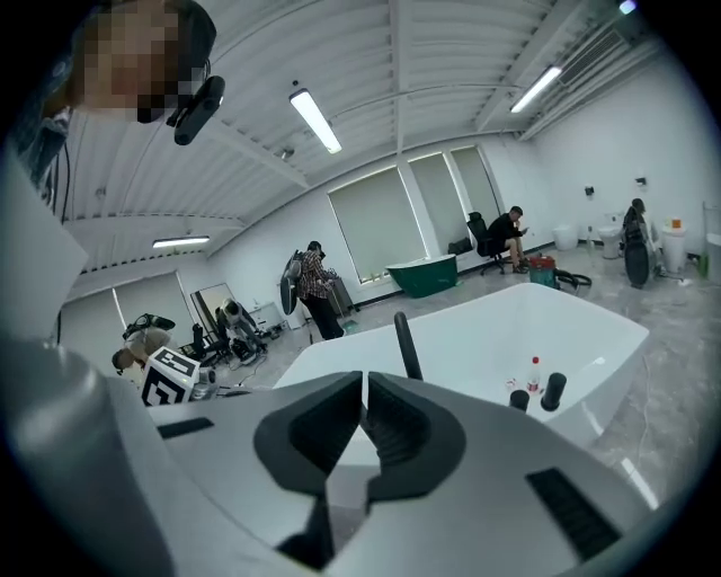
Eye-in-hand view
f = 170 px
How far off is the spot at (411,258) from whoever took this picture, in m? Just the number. 3.505
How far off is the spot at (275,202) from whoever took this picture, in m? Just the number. 3.217
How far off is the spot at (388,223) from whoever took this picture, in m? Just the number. 3.405
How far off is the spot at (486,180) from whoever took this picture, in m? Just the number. 2.759
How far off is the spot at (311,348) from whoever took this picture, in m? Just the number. 1.068
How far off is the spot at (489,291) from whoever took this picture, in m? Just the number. 2.107
